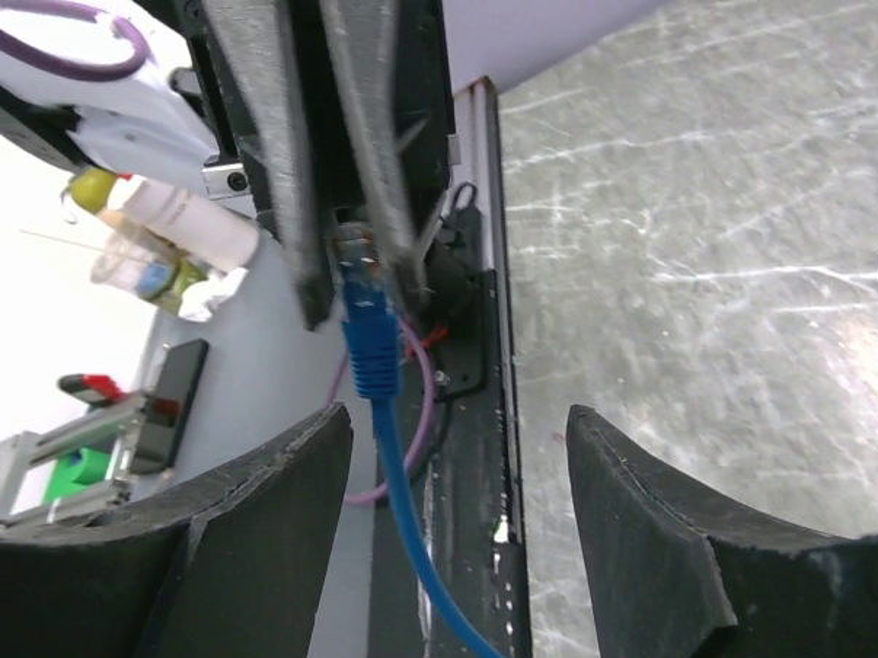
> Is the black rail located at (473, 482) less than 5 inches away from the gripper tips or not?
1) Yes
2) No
2)
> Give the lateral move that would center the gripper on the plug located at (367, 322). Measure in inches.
left: 0.8 inches
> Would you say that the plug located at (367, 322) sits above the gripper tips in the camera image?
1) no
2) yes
2)
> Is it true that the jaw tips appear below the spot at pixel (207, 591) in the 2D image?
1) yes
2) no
2)
